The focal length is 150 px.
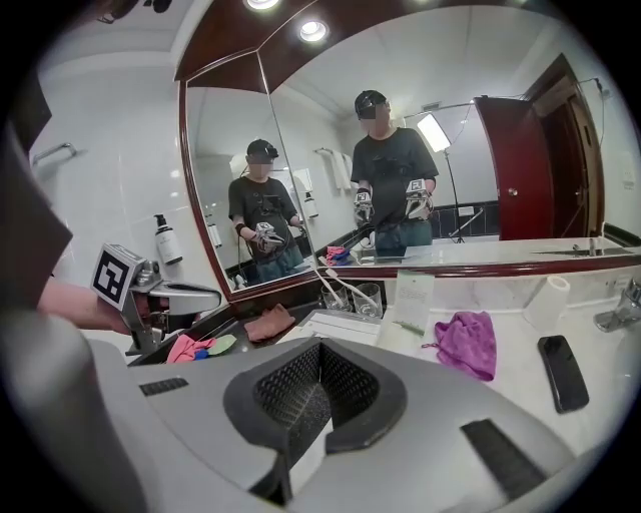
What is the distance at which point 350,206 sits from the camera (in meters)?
1.45

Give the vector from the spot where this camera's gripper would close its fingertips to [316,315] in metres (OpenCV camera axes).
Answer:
(-0.008, 0.107, 0.308)

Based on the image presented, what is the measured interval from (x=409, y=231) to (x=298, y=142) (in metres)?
1.00

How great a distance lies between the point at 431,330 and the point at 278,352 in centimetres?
37.8

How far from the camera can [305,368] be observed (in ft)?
0.28

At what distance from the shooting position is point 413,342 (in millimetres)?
289

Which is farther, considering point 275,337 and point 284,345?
point 275,337

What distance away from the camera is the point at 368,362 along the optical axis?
0.07 metres

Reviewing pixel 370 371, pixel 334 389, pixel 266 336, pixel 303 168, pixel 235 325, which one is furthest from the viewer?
pixel 303 168

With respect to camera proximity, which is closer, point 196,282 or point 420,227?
point 196,282

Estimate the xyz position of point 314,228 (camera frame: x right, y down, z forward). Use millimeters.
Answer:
(-49, -205, 1007)

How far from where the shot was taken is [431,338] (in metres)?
0.28

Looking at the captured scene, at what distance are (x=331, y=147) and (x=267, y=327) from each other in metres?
1.54

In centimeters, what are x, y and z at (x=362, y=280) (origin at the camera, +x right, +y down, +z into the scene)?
(12.2, 6.4, 45.1)

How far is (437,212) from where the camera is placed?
1825mm

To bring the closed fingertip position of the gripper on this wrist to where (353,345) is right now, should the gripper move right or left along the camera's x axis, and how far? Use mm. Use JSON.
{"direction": "right", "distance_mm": 28}

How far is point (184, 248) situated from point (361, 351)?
2.029 feet

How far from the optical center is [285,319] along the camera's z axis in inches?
19.61

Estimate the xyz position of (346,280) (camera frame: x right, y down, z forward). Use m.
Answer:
(0.078, 0.069, 0.488)

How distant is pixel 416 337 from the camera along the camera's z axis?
29.8cm

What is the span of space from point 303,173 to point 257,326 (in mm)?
961

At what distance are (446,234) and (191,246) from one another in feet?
8.89

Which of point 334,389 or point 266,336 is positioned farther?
point 266,336

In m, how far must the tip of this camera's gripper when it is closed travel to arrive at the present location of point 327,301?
0.39

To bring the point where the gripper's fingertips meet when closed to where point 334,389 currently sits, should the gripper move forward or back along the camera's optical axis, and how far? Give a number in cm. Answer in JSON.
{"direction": "back", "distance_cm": 2.2}

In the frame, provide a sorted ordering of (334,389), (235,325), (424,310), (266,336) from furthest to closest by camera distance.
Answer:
(235,325), (266,336), (424,310), (334,389)

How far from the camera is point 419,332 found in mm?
299
